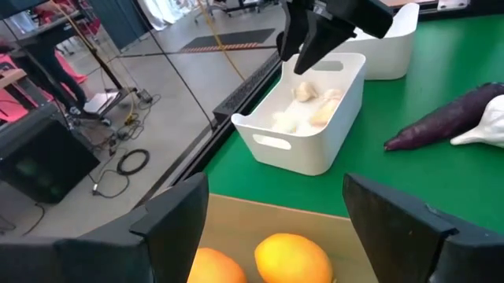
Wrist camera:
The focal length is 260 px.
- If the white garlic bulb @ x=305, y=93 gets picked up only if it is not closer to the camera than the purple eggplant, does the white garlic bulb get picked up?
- Yes.
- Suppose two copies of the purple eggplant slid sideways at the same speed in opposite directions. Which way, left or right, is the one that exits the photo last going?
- Left.
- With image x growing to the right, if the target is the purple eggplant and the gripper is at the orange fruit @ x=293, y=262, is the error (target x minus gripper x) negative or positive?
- Positive.
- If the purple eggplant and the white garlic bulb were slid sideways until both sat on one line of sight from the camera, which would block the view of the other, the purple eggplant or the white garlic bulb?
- The purple eggplant.
